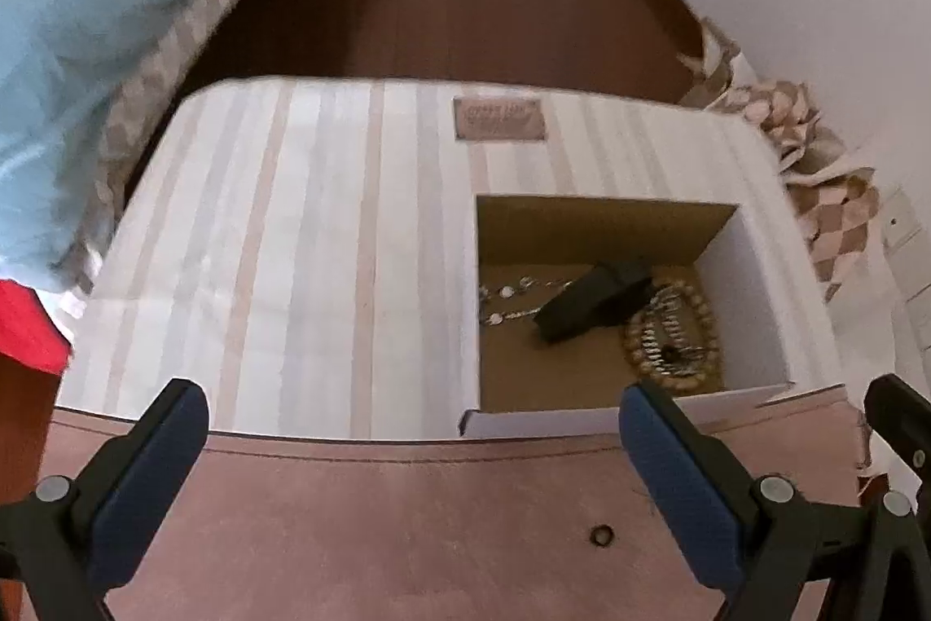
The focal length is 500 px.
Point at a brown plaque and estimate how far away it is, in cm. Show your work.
Pixel: (481, 118)
Endpoints: (454, 118), (544, 118)
Apparent size = 544 - 454 = 90 px
Real size ≈ 7.6 cm
Distance from the camera = focal length * real size / apparent size = 500 * 7.6 / 90 = 42.2 cm
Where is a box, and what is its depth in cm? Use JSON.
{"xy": [536, 390], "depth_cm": 27.7}
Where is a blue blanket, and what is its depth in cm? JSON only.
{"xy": [51, 23], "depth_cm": 31.6}
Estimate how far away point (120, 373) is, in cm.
28.5
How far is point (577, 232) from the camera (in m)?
0.292
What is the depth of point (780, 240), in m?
0.330
